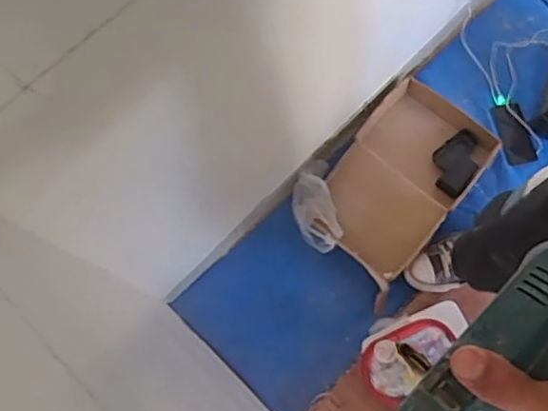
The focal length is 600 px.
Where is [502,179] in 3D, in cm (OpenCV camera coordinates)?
(51.8, -5.9, 132.5)

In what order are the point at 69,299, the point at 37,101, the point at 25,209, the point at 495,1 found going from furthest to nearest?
the point at 495,1 > the point at 69,299 > the point at 25,209 > the point at 37,101

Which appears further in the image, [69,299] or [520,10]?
[520,10]

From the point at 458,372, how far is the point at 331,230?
889mm

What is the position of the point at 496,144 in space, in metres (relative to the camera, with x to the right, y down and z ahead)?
(0.497, -0.137, 1.311)

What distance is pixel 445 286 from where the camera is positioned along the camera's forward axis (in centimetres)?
121.0

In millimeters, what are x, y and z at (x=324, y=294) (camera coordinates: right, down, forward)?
(110, 190, 1279)

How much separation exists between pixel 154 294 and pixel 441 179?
0.657 m

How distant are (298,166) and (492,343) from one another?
91.1 centimetres

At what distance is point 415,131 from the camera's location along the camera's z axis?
134.7 centimetres

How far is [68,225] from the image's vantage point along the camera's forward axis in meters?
0.693

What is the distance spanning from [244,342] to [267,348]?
0.049 m

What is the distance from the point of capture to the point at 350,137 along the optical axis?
4.458ft

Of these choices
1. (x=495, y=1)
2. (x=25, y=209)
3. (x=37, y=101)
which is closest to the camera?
(x=37, y=101)

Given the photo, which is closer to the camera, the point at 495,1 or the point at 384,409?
the point at 384,409

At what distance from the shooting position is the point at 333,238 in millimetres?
1229

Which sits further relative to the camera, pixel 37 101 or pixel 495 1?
pixel 495 1

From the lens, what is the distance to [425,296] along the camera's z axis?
3.990 ft

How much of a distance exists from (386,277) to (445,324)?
0.177 metres

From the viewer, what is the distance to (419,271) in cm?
121.6

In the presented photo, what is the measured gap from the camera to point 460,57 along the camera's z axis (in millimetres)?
1389

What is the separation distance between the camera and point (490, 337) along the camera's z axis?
36.8 centimetres

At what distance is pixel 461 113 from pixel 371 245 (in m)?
0.364
